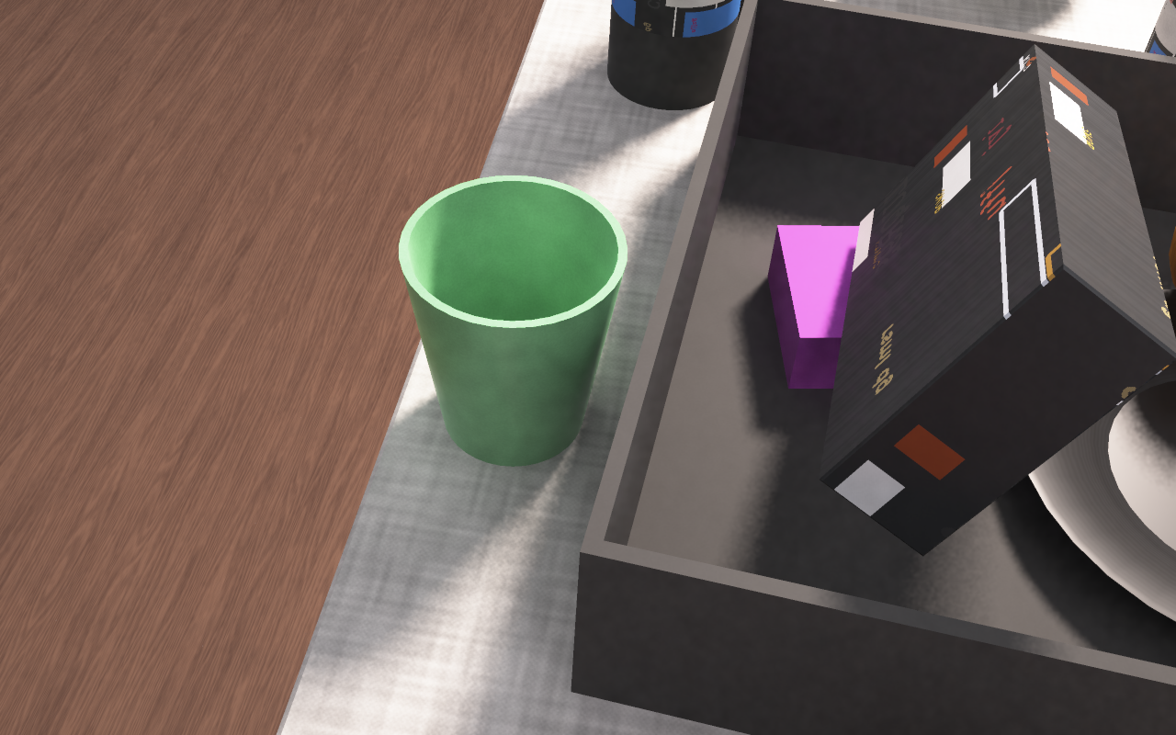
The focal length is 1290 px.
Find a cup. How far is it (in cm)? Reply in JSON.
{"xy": [513, 276], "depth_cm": 46.6}
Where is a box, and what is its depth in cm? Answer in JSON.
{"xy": [993, 308], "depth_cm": 33.2}
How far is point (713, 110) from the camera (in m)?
0.484
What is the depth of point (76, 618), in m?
1.421
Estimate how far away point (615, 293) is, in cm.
41.2
